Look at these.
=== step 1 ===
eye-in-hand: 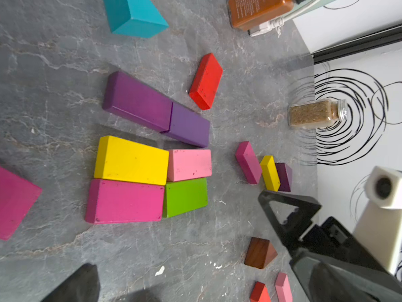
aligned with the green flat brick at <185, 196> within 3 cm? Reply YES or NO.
NO.
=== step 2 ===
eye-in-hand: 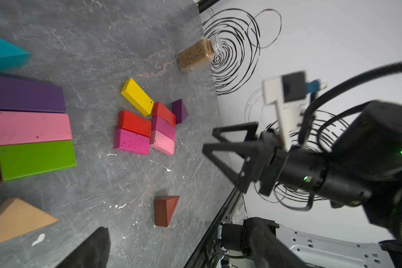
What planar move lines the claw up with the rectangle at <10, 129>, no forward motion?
15.4 cm left, 2.9 cm up.
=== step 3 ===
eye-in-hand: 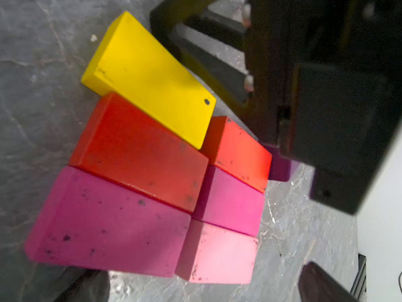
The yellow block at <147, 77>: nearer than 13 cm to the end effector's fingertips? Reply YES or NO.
YES.
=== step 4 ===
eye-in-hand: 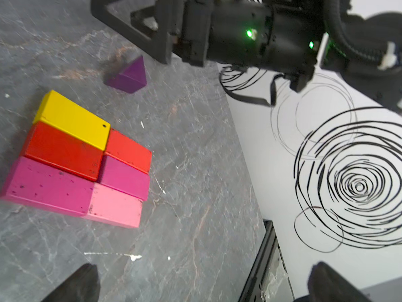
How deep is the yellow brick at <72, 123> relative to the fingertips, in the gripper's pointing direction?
Approx. 12.9 cm.
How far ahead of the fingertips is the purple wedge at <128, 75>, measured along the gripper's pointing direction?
Approx. 20.4 cm.
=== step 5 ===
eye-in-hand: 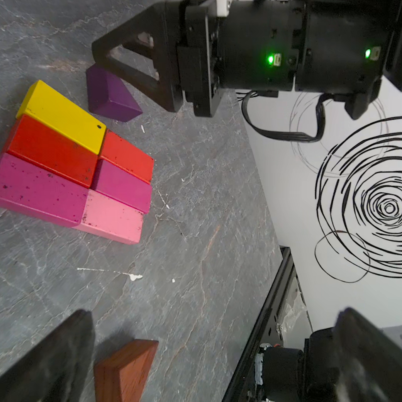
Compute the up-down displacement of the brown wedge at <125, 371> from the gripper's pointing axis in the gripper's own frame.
11.5 cm down.
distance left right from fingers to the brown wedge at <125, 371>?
6.2 cm left.
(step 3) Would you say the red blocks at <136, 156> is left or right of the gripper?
Left.
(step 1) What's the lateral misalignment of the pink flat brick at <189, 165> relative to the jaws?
1.3 cm left.
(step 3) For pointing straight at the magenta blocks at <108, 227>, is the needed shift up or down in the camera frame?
Up.
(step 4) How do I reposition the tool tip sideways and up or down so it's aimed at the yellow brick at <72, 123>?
11.8 cm left, 1.2 cm up.
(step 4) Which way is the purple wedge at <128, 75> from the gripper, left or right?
Left.
